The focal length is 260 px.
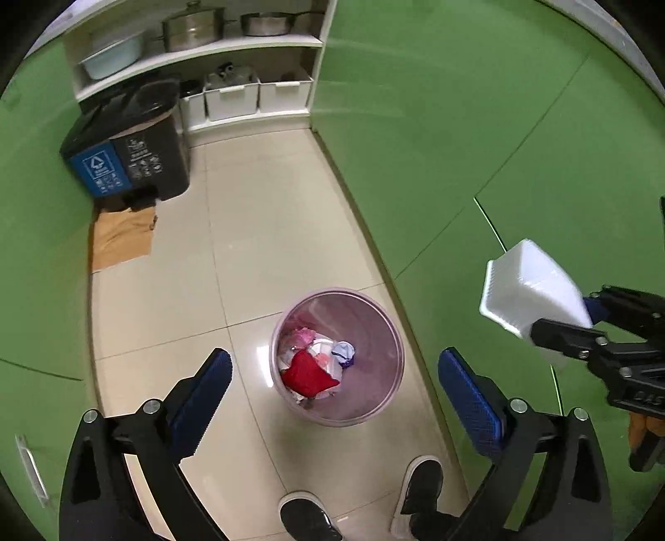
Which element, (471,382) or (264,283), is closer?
(471,382)

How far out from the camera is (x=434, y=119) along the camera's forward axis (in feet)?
1.225

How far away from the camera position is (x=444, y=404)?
0.570 meters

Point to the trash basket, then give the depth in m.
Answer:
[336,358], 0.513 m

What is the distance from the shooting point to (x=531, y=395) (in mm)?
310

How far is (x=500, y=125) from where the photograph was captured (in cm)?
26.0

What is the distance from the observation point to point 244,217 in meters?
0.746

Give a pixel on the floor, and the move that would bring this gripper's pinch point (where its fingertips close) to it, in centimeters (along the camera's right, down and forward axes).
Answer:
(265, 232), offset (-20.9, -18.0, 61.0)

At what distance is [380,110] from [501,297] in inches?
22.38

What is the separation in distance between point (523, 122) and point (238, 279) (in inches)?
28.16

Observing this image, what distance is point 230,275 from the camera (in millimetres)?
669

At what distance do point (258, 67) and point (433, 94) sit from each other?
35.05 inches

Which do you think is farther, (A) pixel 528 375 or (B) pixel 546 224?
(A) pixel 528 375

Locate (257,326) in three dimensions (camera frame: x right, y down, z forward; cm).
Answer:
(-20.0, 11.7, 63.3)

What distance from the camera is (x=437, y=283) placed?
515 millimetres

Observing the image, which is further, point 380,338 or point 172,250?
point 172,250

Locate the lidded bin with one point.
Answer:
[128, 141]

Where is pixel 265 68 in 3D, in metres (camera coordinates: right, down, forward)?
(-0.306, -0.935, 0.802)

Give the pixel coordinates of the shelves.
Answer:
(199, 54)

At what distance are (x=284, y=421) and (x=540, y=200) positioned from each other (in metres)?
0.676

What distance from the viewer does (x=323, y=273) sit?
2.380ft
